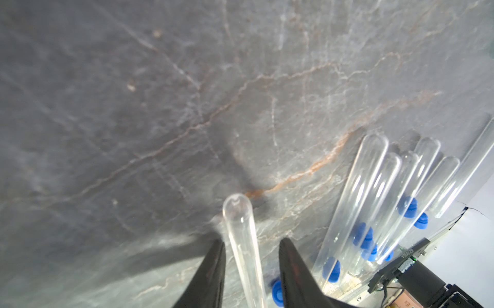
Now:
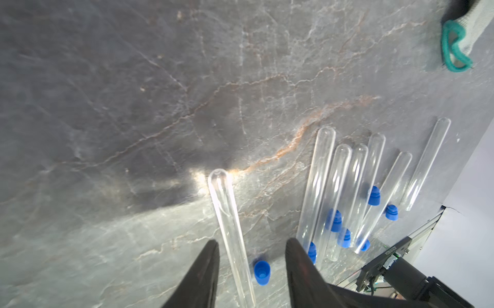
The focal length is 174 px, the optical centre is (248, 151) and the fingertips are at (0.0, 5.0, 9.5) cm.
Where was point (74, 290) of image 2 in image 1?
out of view
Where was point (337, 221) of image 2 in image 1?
[369, 237]
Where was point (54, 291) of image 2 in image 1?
out of view
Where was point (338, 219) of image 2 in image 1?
[370, 235]
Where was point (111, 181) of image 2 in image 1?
[93, 217]
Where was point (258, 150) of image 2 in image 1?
[290, 165]
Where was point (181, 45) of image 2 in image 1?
[192, 14]
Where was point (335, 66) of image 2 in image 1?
[400, 52]
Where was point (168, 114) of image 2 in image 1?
[171, 123]
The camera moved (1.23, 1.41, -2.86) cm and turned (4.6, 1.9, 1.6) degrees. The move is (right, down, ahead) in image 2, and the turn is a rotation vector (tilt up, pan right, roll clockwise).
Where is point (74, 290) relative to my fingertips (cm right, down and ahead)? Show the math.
Same point in image 1: out of view, so can't triangulate
Depth ≈ 9.6 cm
Right of the camera ≈ -9.7 cm
Down from the camera ≈ 7.2 cm
Offset = (right, down, depth) − fingertips = (-9.7, 7.2, 9.6) − (0.0, 5.0, 9.5) = (-9.7, 2.2, 0.1) cm
Would closing now pinch that exact spot? no
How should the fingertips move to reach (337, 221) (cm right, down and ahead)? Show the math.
Same point in image 1: (369, 237)
Lens distortion: small
Without the rotation = (369, 237) rotated by (-4.6, -1.9, -1.6) degrees = (368, 249)
Shift in x = 368 − 337 = 31 px
Pixels from centre = 368 − 248 = 120 px
Depth = (focal length × move right − pixels from centre × move ahead) ÷ shift = (174 × 1.23 − 120 × (-2.86)) ÷ 31 = (214.02 − (-343.2)) ÷ 31 = 557.22 ÷ 31 = 18.0 cm
Right of the camera ≈ 9.2 cm
Down from the camera ≈ 6.7 cm
Offset = (right, down, depth) − fingertips = (9.2, 6.7, 18.0) − (0.0, 5.0, 9.5) = (9.2, 1.7, 8.5) cm
Would closing now pinch that exact spot? no
